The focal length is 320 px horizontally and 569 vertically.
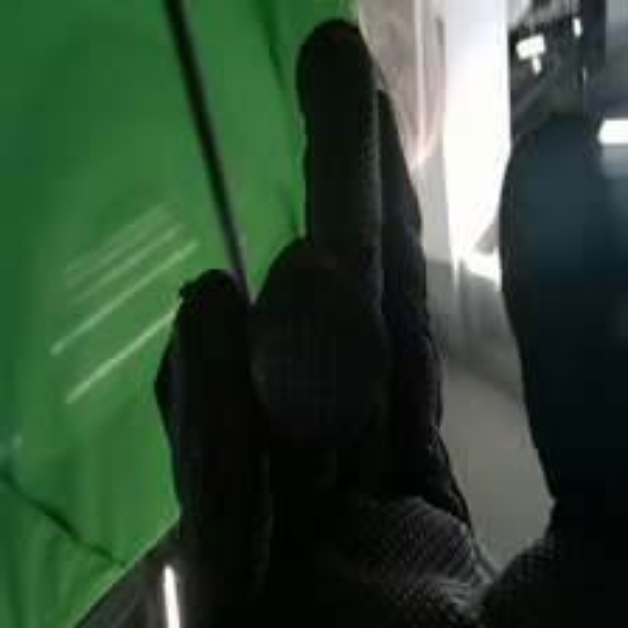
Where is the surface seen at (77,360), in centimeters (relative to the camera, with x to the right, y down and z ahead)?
(-78.7, 9.0, 103.0)

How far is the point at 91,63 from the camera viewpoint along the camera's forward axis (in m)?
0.92

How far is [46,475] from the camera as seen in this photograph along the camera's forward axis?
3.476 feet

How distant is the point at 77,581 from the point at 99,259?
2.301ft

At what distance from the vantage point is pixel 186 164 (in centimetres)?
110.4

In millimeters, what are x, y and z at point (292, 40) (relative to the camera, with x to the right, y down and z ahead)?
(-93, -591, 1223)

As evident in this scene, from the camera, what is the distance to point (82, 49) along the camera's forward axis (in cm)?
90.1

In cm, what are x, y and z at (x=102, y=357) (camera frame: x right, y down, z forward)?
(-73.0, 8.8, 106.9)

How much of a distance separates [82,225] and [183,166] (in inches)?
12.56

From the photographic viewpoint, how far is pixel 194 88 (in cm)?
33.3

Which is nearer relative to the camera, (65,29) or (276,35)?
(65,29)

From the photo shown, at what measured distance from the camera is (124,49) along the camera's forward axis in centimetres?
96.2

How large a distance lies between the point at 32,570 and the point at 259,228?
1.03 m

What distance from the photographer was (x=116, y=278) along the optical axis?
104.4 cm

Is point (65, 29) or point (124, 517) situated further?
point (124, 517)

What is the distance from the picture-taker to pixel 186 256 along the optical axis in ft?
3.81

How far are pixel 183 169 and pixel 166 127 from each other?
3.59 inches

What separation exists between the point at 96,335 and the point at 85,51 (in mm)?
491

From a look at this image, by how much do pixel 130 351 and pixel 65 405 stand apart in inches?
8.26

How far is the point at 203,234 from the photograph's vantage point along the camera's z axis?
3.872ft
